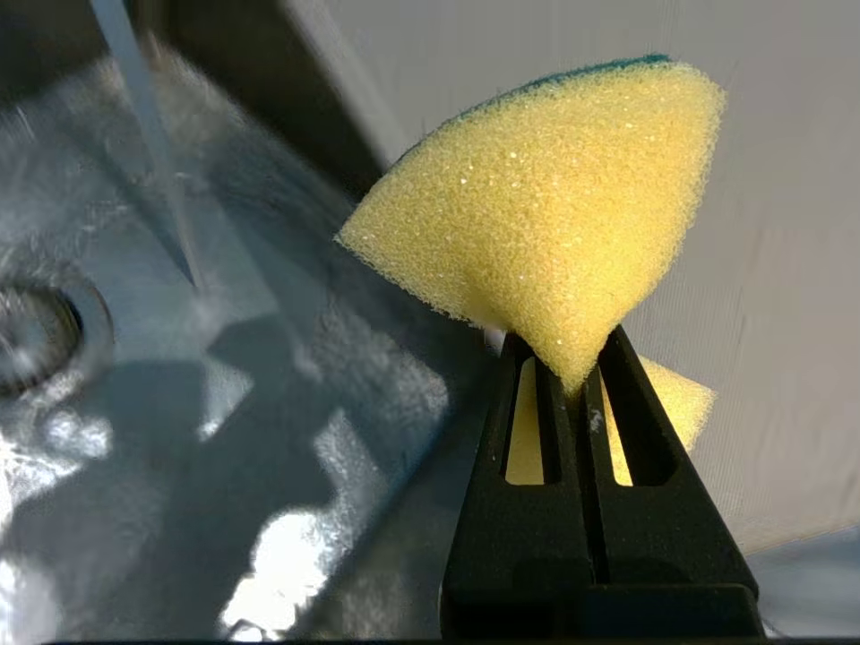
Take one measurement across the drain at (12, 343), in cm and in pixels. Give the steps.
Real size ≈ 6.7 cm
Endpoints: (12, 285), (12, 396)
Size in pixels = 396 − 285 = 111 px
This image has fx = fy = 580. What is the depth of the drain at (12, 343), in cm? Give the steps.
Distance from the camera = focal length × real size ÷ size in pixels = 580 × 6.7 ÷ 111 = 35.0 cm
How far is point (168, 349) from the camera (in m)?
0.38
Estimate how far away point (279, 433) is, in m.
0.40
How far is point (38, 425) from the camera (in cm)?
34.6
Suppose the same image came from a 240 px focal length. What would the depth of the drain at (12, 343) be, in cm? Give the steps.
Distance from the camera = focal length × real size ÷ size in pixels = 240 × 6.7 ÷ 111 = 14.5 cm
